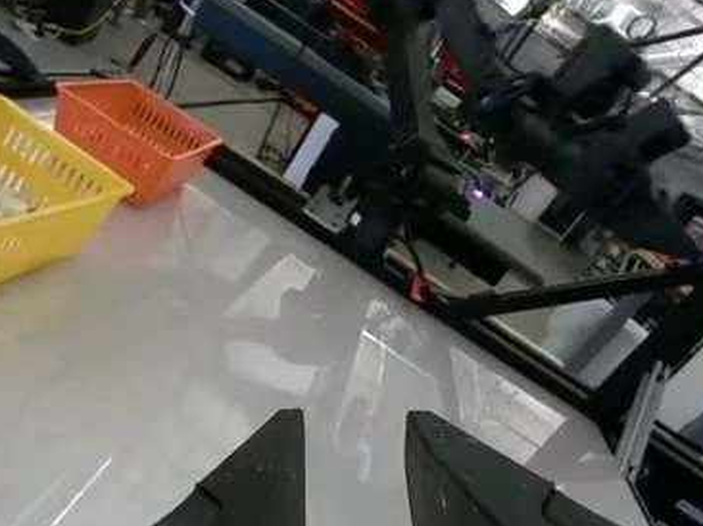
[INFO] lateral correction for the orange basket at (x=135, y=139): left
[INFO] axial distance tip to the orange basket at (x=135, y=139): 41.9 cm
